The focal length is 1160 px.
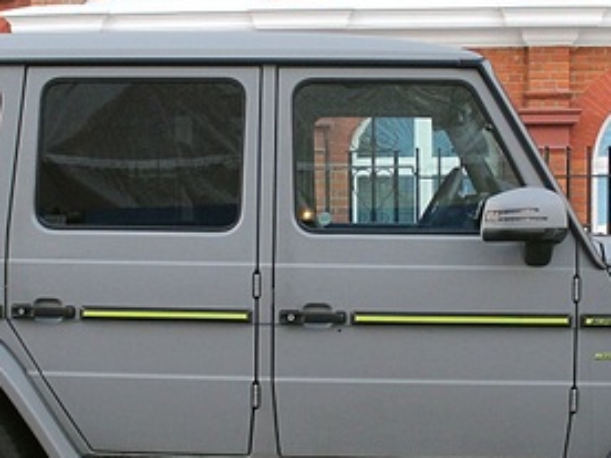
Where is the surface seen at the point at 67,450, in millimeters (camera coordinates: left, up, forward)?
(915, -851, 4441)

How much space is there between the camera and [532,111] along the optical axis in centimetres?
1142

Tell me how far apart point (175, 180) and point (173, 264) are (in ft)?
1.13

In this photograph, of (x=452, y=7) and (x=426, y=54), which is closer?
(x=426, y=54)

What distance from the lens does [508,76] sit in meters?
11.6

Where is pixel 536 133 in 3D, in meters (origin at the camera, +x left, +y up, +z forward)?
(-2.29, 0.94, 11.44)

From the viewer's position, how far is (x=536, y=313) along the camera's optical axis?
4.34m

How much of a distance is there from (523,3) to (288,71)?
7281mm

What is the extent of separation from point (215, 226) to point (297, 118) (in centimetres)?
53

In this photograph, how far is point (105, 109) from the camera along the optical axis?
4.59 meters

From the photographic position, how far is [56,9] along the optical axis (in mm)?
11597

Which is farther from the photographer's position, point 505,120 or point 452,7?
point 452,7

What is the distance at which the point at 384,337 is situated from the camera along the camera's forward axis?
4.37 m

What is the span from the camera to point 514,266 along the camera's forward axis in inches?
171

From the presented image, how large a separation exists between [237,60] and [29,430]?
1670mm

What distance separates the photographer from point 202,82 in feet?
15.0

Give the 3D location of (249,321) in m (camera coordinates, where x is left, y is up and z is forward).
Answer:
(0.21, -0.35, 4.40)

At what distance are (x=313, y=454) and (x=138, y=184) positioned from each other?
1251 millimetres

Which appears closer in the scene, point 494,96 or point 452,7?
point 494,96

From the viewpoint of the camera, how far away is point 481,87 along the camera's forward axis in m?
4.49

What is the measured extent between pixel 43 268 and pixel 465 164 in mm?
1688
